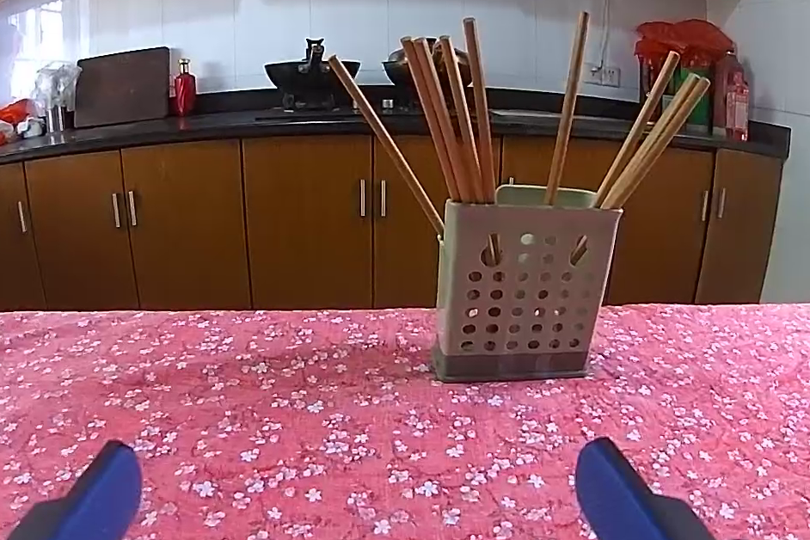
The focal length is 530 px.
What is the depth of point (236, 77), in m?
1.937
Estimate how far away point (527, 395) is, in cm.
39.3
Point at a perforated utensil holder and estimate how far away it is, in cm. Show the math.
Pixel: (518, 316)
Edges: (519, 379), (534, 187)
Apparent size = sqrt((534 - 519)^2 + (379 - 187)^2) = 193 px
True size: about 15.7 cm
Depth = focal length * true size / apparent size = 530 * 15.7 / 193 = 43.1 cm
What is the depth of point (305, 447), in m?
0.335
